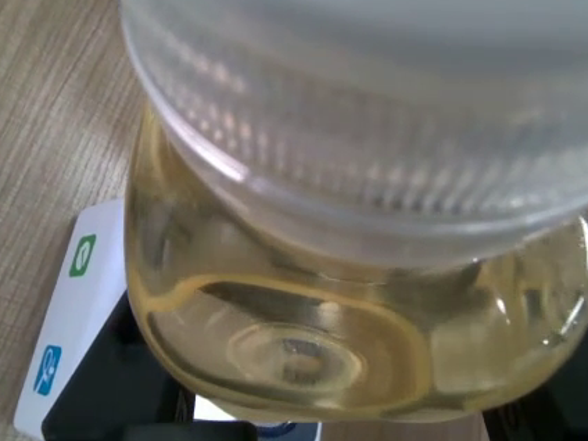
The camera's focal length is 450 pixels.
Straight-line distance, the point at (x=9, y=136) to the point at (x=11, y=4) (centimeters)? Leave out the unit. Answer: 6.3
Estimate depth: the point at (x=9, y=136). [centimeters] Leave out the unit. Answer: 19.5
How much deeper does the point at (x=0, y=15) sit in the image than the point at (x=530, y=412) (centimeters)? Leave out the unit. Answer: 12.9
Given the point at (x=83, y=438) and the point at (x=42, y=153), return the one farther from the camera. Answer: point at (x=42, y=153)
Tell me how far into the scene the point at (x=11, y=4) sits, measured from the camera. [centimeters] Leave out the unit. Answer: 20.5
